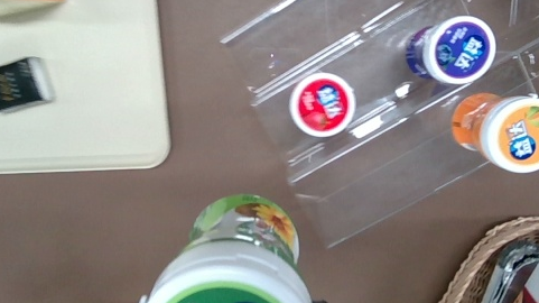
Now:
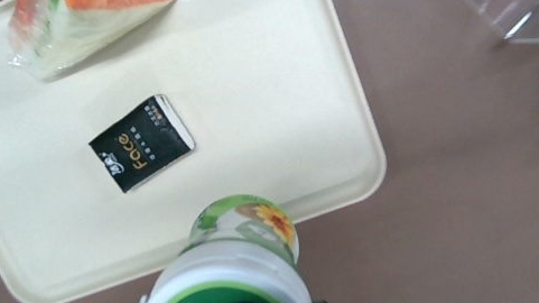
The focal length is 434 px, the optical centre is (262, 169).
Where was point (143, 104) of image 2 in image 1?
[23, 60]
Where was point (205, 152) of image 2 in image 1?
[57, 104]
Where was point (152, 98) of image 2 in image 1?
[31, 58]
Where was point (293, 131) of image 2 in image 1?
[117, 110]
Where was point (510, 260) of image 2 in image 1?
hidden
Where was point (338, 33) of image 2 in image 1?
[161, 57]
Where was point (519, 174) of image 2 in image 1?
[253, 185]
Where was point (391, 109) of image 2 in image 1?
[183, 117]
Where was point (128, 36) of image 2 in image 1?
[28, 12]
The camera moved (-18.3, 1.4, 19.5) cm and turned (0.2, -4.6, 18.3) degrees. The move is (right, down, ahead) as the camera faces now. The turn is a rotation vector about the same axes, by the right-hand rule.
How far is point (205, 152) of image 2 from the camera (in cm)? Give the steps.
Same point in image 1: (57, 104)
Lens distortion: small
Without the rotation = (57, 104) rotated by (-0.2, 4.6, -18.3) degrees = (88, 168)
Parallax in x = 88 - 205 = -117 px
Pixels from centre = 88 - 262 = -174 px
Depth = (focal length * move right - pixels from centre * move ahead) / parallax = (434 * (-18.3) - (-174) * 19.5) / (-117) = (-7942.2 - (-3393)) / (-117) = -4549.2 / (-117) = 38.9 cm
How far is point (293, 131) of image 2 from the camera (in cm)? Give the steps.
Same point in image 1: (117, 110)
Lens distortion: small
Without the rotation = (117, 110) rotated by (-0.2, 4.6, -18.3) degrees = (144, 155)
Parallax in x = 144 - 293 = -149 px
Pixels from centre = 144 - 262 = -118 px
Depth = (focal length * move right - pixels from centre * move ahead) / parallax = (434 * (-18.3) - (-118) * 19.5) / (-149) = (-7942.2 - (-2301)) / (-149) = -5641.2 / (-149) = 37.9 cm
